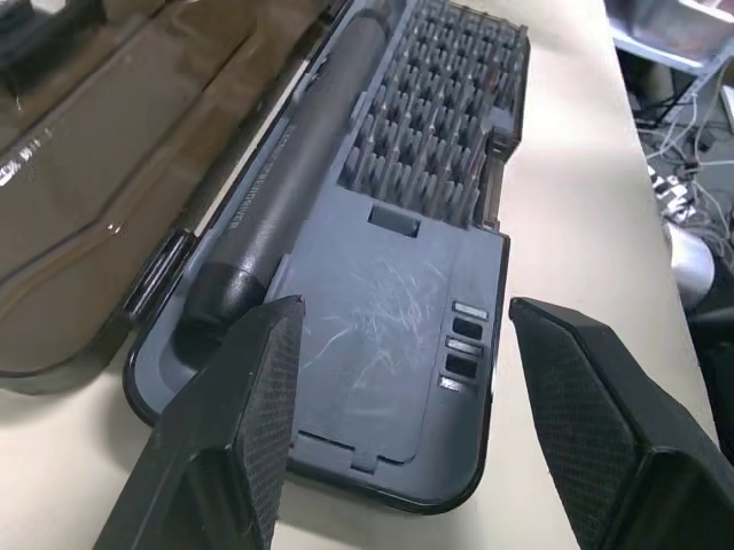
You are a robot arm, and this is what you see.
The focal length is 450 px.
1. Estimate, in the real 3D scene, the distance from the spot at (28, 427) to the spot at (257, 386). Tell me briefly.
Around 0.064m, point to point.
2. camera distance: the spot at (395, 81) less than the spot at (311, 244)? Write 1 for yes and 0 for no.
0
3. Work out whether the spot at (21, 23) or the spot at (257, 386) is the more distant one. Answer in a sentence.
I'd go with the spot at (21, 23).
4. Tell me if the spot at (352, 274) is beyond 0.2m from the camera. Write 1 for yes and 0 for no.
0
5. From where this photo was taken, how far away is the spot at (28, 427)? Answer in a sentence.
The camera is 0.095m from the spot at (28, 427).
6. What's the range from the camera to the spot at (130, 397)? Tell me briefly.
Looks like 0.093m.
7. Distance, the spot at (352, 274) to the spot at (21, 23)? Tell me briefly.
About 0.132m, straight-line.
